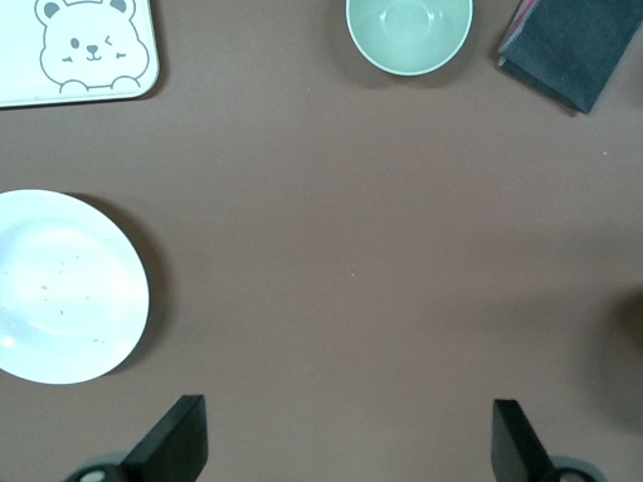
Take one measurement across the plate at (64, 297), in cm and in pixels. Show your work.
Physical size: about 21.8 cm
Opposite edges: (64, 195), (64, 383)
Size in pixels = 383 - 195 = 188 px
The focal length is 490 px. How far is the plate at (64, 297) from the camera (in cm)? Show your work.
Depth = focal length * physical size / size in pixels = 490 * 21.8 / 188 = 56.8 cm
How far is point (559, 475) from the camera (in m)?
0.11
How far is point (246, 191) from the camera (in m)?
0.55
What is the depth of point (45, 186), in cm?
54.6
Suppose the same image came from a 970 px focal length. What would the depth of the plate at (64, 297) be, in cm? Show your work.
Depth = focal length * physical size / size in pixels = 970 * 21.8 / 188 = 112.5 cm
